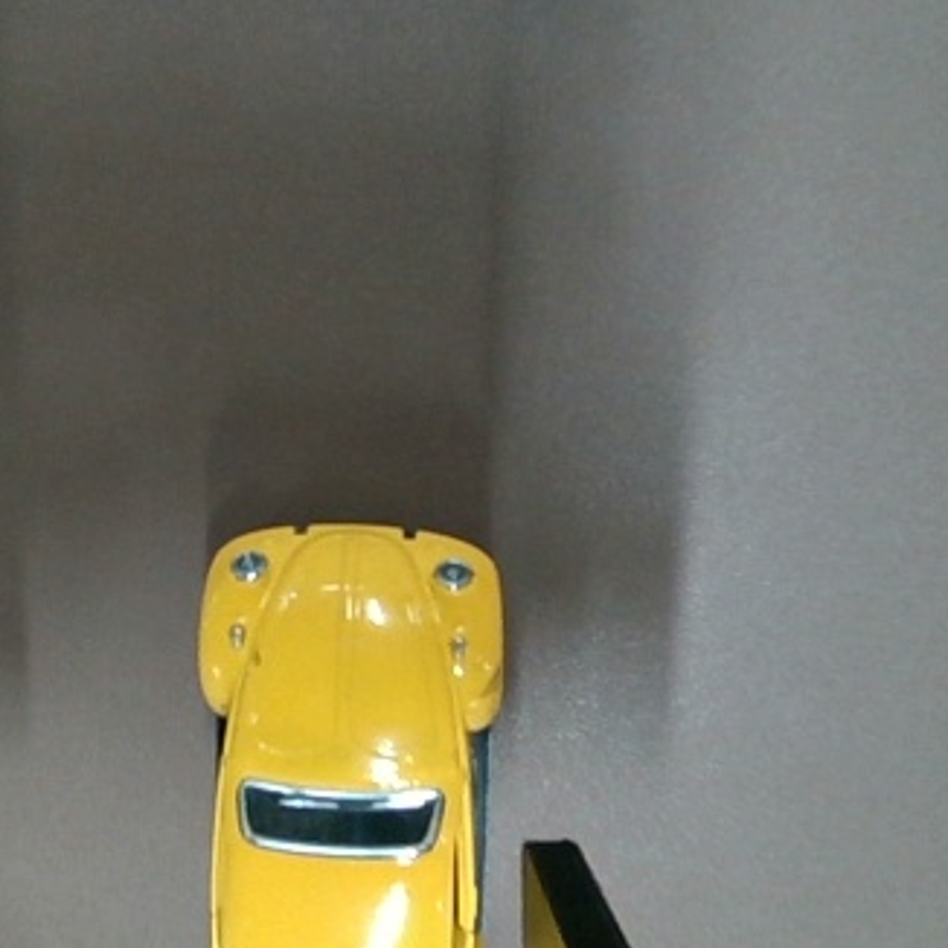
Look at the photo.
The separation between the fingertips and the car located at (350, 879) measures 0.02 meters.
